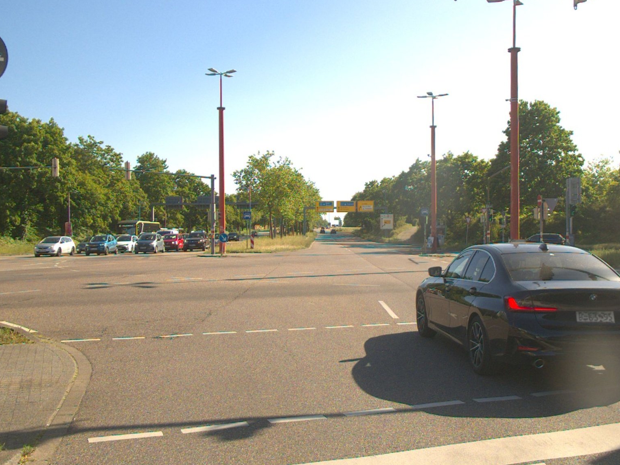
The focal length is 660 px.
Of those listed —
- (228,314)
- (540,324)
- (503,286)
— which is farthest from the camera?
(228,314)

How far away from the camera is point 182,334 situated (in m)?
10.3

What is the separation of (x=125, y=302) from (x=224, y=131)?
113 ft

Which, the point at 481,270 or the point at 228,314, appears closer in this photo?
the point at 481,270

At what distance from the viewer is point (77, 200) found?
74799 mm

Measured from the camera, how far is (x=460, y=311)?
824cm

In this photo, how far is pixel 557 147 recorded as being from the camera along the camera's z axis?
6387 centimetres

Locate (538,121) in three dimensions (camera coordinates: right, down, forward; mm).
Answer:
(23128, -10681, 66022)

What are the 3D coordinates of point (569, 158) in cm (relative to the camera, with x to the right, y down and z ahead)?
(2668, -725, 6703)

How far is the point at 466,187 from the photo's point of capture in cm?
7387

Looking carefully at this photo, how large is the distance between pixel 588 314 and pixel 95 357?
5900 mm

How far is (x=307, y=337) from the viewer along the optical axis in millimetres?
10039

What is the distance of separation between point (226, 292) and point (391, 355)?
9.17 m

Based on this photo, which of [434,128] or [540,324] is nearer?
[540,324]

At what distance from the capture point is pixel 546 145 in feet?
207

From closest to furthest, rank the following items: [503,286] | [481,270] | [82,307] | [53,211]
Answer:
[503,286], [481,270], [82,307], [53,211]

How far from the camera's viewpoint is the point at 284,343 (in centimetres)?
964

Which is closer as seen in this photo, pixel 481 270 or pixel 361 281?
pixel 481 270

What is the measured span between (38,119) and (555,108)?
52206 mm

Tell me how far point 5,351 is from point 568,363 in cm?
711

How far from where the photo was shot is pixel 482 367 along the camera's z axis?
300 inches

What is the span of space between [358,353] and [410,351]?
764 mm

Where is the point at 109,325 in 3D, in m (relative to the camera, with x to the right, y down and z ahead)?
(-3.44, 1.51, 11.34)
